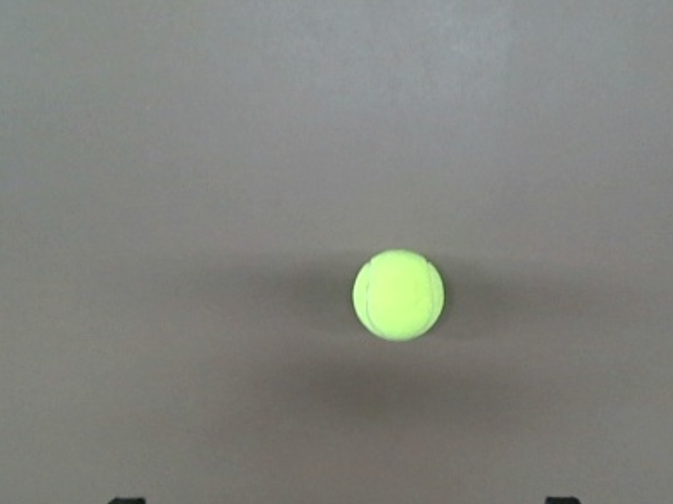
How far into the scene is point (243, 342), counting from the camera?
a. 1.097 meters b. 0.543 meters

b

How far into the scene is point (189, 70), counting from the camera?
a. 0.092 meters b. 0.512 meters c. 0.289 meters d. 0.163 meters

b

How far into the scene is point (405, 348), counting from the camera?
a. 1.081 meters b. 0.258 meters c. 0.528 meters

c

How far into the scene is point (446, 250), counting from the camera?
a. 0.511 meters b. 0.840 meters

a

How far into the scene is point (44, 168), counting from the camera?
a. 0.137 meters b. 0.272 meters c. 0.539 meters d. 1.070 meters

c

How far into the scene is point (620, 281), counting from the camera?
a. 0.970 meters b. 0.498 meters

b

